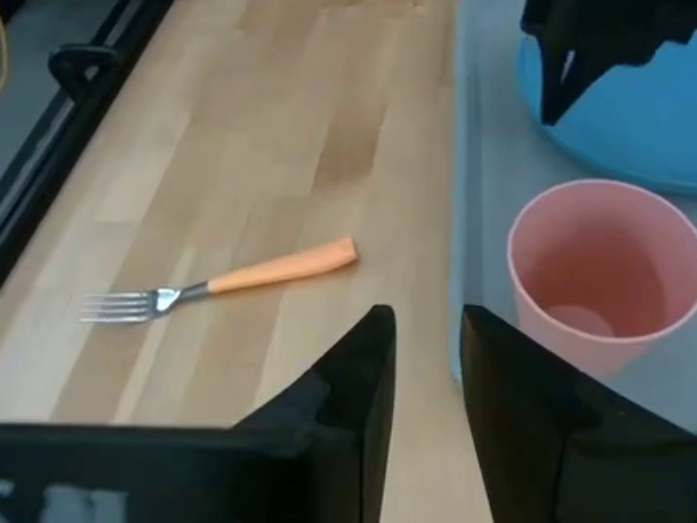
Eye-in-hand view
Would pushing the orange handle toward the gripper mean moving it leftward in the camera's view?
Answer:
no
If the orange handle started tipping sideways toward the pink cup, which side of the orange handle, right or left as the camera sees it, would need a brace?
Answer:
right
Seen from the wrist camera, if the pink cup were carried over to a box held by the gripper, which way would the pink cup move, right or left?
Answer:
left
